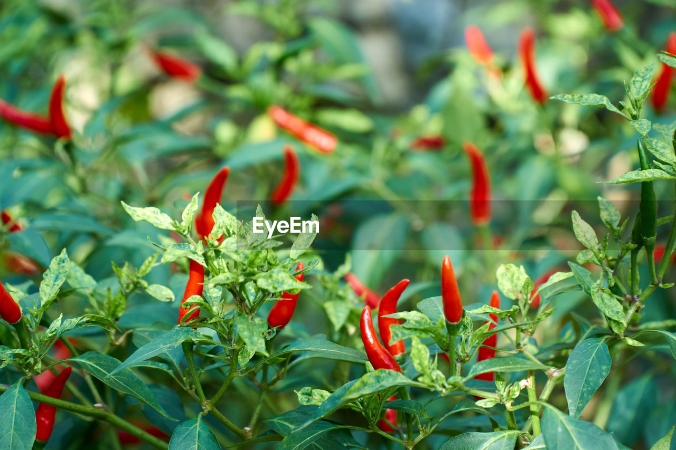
longest dimension the red chili pepper located at <489, 341>
Answer in centimetres. Digits only.
Answer: 4.3
Give the depth of the red chili pepper located at <489, 341> relative to the camera. Answer in centimetres. Digits only.
Answer: 38.1
From where this photo was taken, how far away is the green leaf located at <118, 378>, in centimetres? Digits only.
Answer: 34.1
